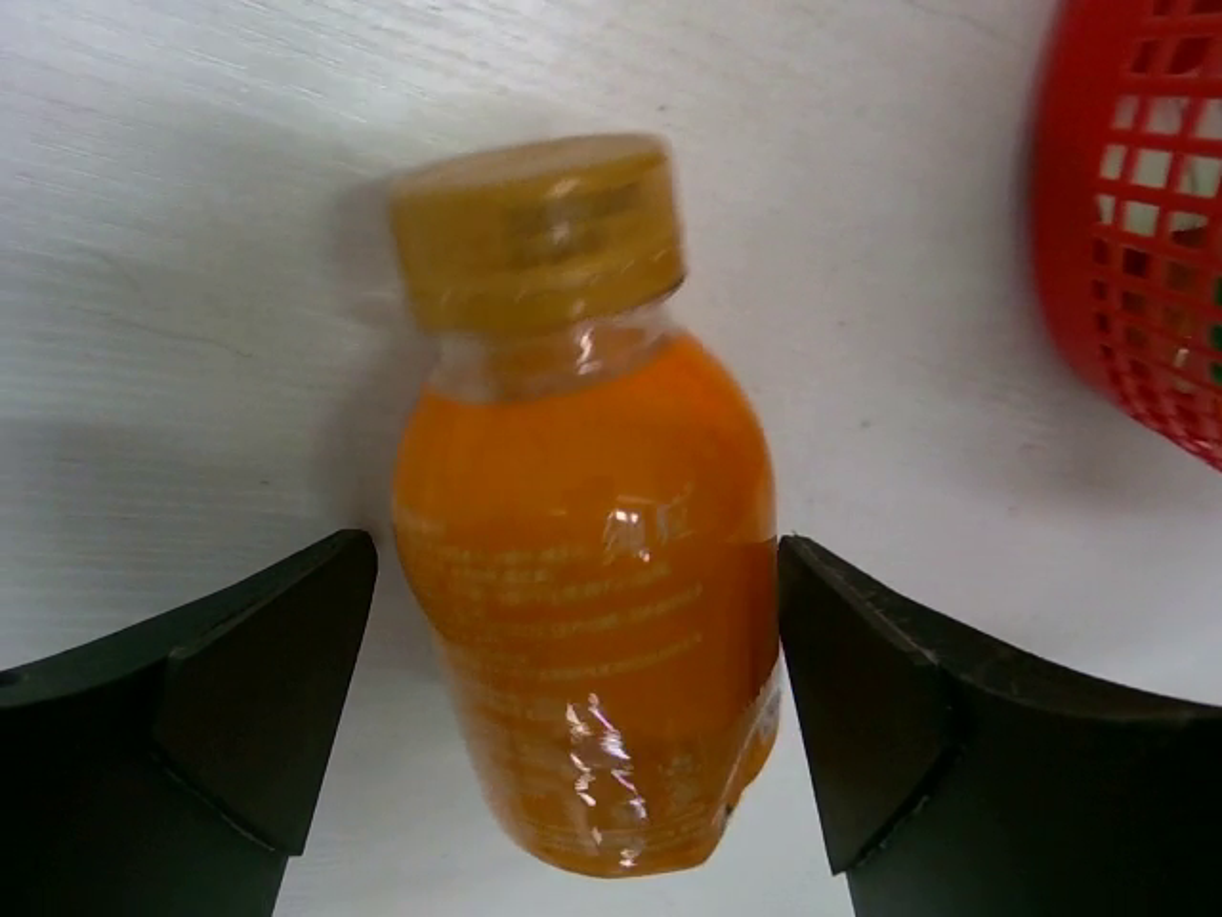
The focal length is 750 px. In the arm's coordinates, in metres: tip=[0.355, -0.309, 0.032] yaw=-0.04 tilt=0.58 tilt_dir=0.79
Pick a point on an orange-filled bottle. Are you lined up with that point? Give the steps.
Orange-filled bottle: pixel (587, 514)
Spot straight below the gripper: (569, 550)
Error right in the picture ≈ -0.010 m (as if seen from straight overhead; perspective puts the point's pixel right of the landing spot)
Error up in the picture ≈ 0.029 m
Picture right, in the arm's axes = (cos(yaw), sin(yaw)) = (cos(-0.04), sin(-0.04)) = (0.999, -0.040)
Picture up, in the arm's axes = (-sin(yaw), cos(yaw)) = (0.040, 0.999)
Move = error right × picture right + error up × picture up = -0.010 × (0.999, -0.040) + 0.029 × (0.040, 0.999) = (-0.009, 0.029) m
New position = tip + move = (0.355, -0.309) + (-0.009, 0.029) = (0.346, -0.280) m
Distance to move = √((-0.009)² + 0.029²) = 0.030 m
Lined up (within 0.02 m)? 0.030 ≥ 0.02, so no
